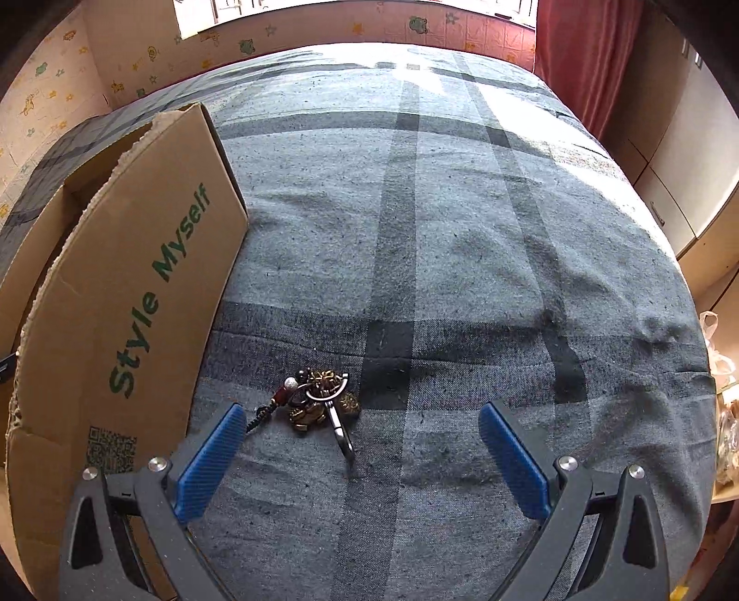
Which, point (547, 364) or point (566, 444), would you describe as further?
point (547, 364)

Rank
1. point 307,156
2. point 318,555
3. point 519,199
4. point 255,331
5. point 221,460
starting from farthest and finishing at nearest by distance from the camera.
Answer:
point 307,156
point 519,199
point 255,331
point 318,555
point 221,460

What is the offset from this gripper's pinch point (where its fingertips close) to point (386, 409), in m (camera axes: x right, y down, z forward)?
(0.011, 0.011, 0.019)

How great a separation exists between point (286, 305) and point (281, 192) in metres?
0.12

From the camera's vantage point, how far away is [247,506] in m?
0.12

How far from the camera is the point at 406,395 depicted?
0.495ft

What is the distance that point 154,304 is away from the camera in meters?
0.11

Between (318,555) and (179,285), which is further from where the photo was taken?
(179,285)

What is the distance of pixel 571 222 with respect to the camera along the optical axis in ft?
0.68

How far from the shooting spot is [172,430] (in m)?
0.13

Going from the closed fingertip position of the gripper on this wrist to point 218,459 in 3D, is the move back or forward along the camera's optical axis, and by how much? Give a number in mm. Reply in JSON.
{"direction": "back", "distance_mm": 46}

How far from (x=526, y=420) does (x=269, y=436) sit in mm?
142

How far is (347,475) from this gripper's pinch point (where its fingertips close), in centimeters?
4.5

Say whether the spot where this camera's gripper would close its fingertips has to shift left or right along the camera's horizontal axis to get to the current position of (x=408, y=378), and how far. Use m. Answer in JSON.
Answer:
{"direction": "right", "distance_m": 0.024}

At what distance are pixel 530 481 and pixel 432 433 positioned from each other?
0.07 meters

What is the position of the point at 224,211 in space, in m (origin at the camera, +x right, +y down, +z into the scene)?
(-0.097, -0.076, 0.171)

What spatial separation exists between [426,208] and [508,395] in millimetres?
152

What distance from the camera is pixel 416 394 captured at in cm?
15.1

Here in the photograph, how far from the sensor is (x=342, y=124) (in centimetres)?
28.7

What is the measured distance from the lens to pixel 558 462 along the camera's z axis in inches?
2.57

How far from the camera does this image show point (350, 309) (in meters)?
0.17

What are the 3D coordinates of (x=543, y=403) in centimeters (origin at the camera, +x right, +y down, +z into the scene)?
(10.3, 4.8, 13.6)

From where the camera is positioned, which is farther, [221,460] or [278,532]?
[278,532]

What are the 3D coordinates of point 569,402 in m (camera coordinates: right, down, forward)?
(0.124, 0.049, 0.134)

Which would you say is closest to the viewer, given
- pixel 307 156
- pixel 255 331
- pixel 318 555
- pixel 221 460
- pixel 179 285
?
pixel 221 460

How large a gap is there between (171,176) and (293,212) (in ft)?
0.39

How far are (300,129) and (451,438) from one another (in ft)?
1.18
